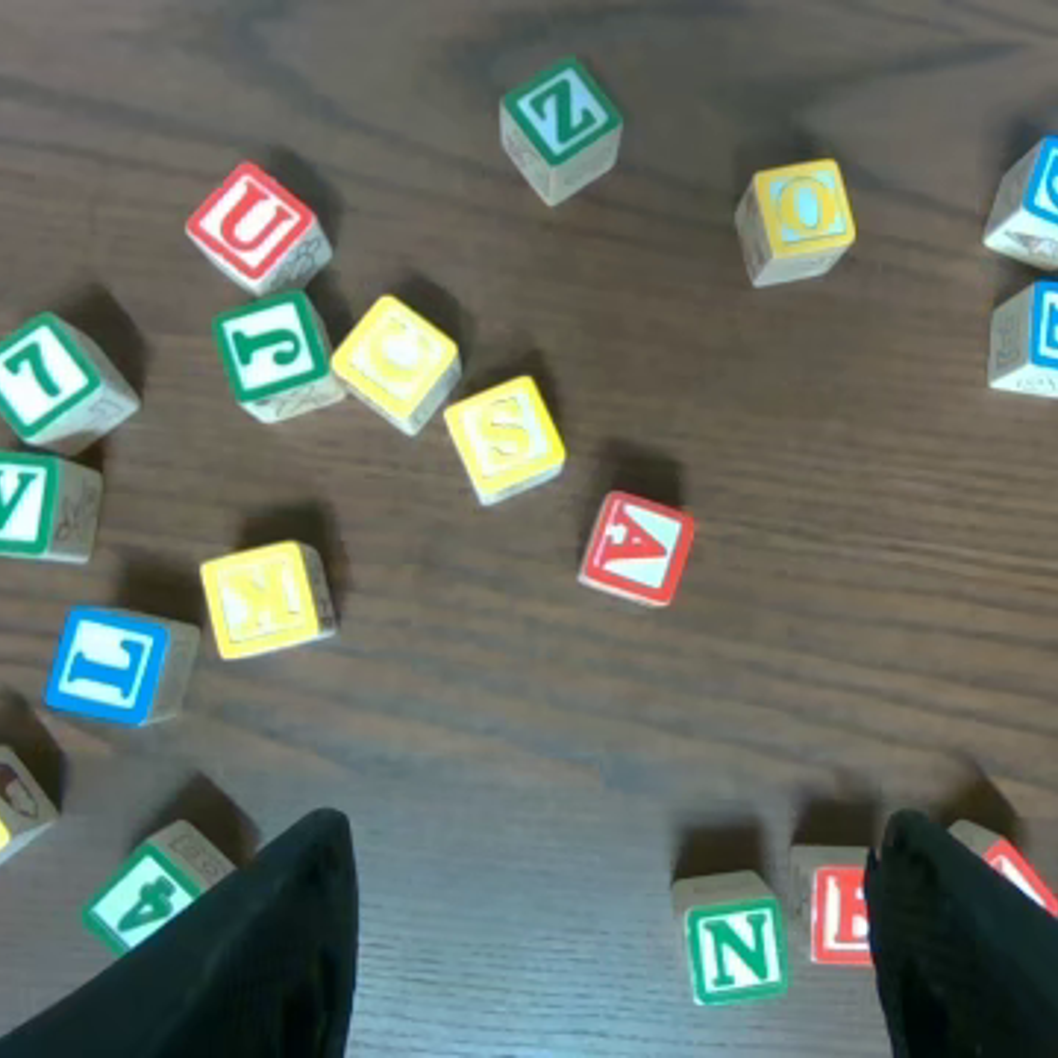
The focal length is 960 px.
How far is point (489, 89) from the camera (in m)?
0.340
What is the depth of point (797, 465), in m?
0.336
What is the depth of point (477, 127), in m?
0.338
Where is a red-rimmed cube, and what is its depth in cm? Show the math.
Pixel: (257, 233)
Edges: (227, 272), (295, 199)
Apparent size = sqrt((295 - 227)**2 + (272 - 199)**2) = 100 px
Physical size ~ 3.1 cm
Distance = focal length * physical size / apparent size = 960 * 3.1 / 100 = 29.8 cm
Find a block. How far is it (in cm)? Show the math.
Pixel: (562, 121)
Edges: (530, 82), (595, 180)
Apparent size = sqrt((595 - 530)**2 + (180 - 82)**2) = 118 px
Physical size ~ 3.8 cm
Distance = focal length * physical size / apparent size = 960 * 3.8 / 118 = 30.9 cm
